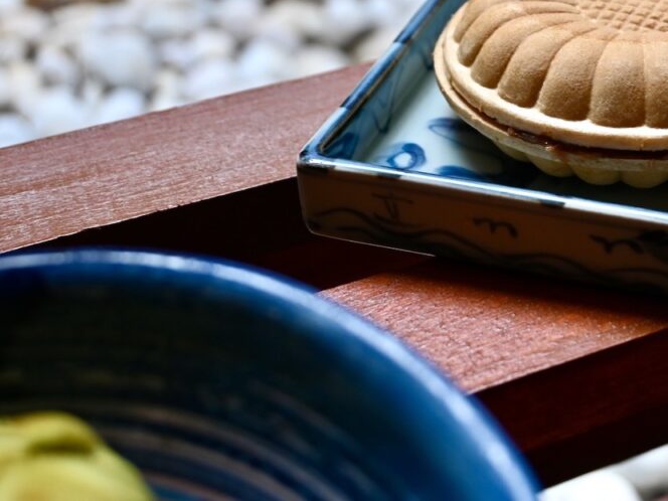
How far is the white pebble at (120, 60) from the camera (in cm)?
72.9
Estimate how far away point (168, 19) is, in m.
0.78
